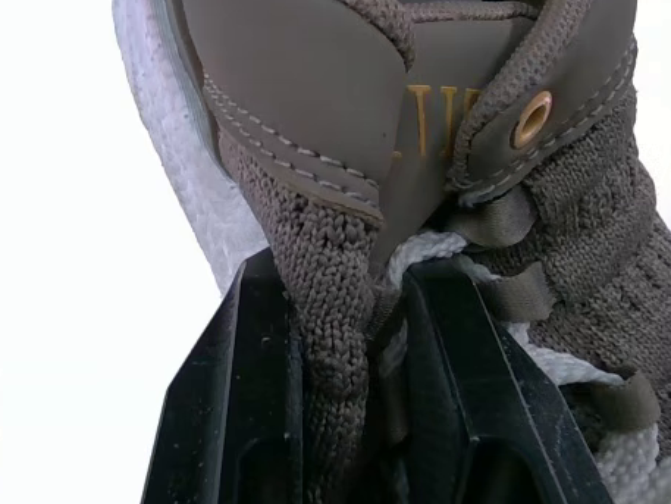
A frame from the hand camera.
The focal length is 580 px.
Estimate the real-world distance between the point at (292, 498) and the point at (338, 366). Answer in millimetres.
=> 17 millimetres
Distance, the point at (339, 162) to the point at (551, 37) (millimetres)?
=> 33 millimetres
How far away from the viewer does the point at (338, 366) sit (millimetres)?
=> 73 millimetres
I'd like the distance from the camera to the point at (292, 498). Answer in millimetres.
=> 62 millimetres
